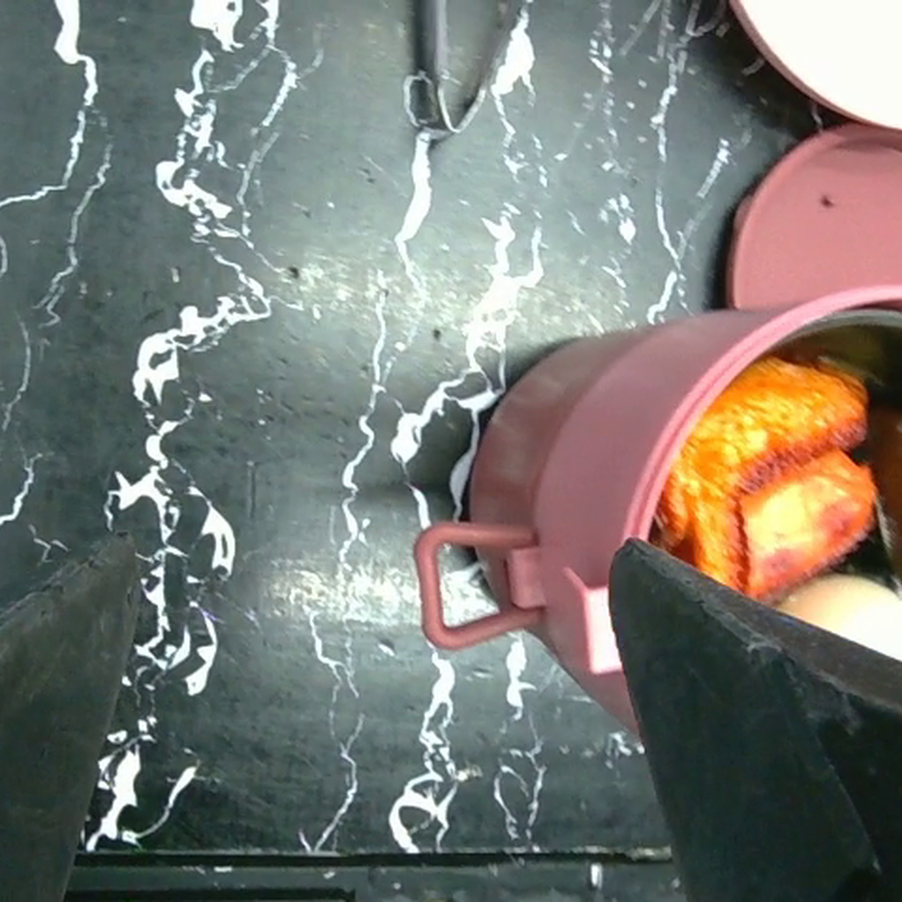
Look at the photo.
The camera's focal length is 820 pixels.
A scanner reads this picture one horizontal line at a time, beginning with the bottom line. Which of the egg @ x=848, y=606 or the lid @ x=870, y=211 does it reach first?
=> The egg
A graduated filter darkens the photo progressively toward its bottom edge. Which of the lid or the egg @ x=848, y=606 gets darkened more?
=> The egg
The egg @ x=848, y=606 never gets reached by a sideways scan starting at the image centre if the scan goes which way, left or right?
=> Left
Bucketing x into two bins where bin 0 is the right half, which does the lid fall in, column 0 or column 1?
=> Column 0
